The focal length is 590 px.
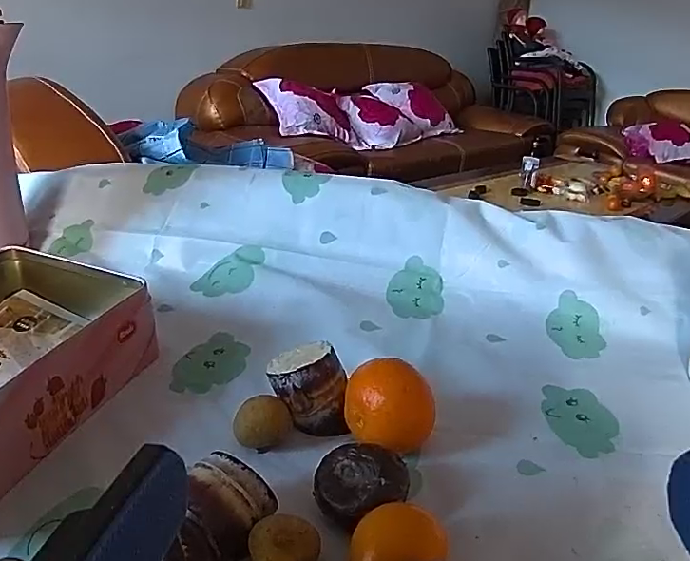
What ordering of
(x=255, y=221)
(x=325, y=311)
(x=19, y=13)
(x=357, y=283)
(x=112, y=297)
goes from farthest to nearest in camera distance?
(x=19, y=13)
(x=255, y=221)
(x=357, y=283)
(x=325, y=311)
(x=112, y=297)

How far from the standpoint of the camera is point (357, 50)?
3.18 meters

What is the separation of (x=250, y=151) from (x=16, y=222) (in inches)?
51.27

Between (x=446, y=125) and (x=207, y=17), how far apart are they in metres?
1.43

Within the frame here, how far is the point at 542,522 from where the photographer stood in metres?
0.23

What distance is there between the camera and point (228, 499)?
0.688ft

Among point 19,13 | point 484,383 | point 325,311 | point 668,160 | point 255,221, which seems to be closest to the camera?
point 484,383

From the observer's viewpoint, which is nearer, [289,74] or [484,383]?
[484,383]

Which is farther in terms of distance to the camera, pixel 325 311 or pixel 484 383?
pixel 325 311

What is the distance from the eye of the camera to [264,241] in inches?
18.78

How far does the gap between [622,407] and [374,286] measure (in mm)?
205

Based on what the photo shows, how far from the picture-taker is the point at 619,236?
428mm

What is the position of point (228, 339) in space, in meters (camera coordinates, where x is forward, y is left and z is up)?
(0.372, 0.076, -0.038)

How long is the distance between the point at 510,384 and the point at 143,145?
4.443 ft

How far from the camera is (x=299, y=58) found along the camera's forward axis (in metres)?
2.90

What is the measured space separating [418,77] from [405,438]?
345.5 centimetres

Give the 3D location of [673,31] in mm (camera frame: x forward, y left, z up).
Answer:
(3409, -2284, 1804)

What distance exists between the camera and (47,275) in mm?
380

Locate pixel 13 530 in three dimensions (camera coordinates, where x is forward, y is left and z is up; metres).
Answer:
(0.214, 0.153, -0.109)

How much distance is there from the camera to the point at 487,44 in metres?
4.24

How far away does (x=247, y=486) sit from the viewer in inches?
8.53

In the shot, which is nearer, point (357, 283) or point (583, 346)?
point (583, 346)

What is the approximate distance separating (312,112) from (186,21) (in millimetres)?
864
